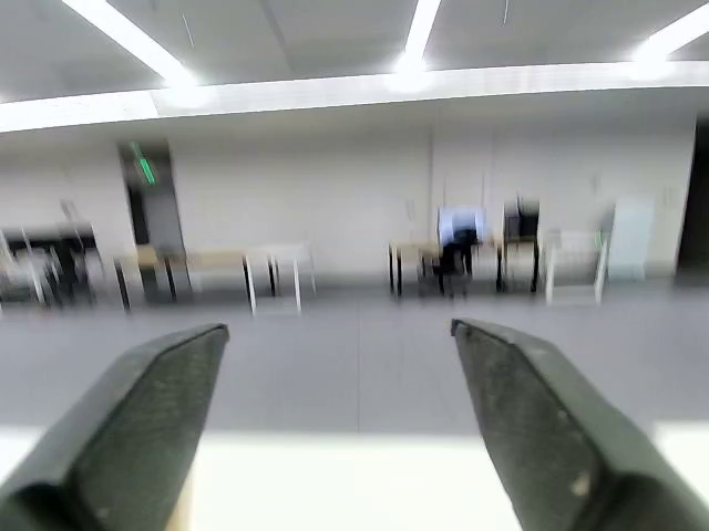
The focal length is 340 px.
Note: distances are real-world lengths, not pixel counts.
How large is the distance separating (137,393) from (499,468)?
7.7cm

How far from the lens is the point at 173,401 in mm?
71

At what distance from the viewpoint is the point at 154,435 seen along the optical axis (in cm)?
6.5

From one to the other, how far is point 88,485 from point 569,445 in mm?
75

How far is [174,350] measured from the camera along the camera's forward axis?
74mm

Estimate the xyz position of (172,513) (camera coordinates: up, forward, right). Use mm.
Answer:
(-46, 69, -37)

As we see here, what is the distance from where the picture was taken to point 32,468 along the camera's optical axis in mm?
47

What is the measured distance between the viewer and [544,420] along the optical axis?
0.200ft

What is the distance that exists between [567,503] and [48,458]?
82mm

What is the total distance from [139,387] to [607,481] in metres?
0.08

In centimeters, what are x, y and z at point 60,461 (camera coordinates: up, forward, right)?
(-2.5, 4.8, -4.2)

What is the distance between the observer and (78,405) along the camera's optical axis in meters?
0.06

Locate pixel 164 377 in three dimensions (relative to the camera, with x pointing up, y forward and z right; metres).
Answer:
(-0.019, 0.069, -0.039)

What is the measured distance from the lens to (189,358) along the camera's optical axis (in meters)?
0.08

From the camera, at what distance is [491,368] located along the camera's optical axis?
7.8cm

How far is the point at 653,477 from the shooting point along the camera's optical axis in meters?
0.05
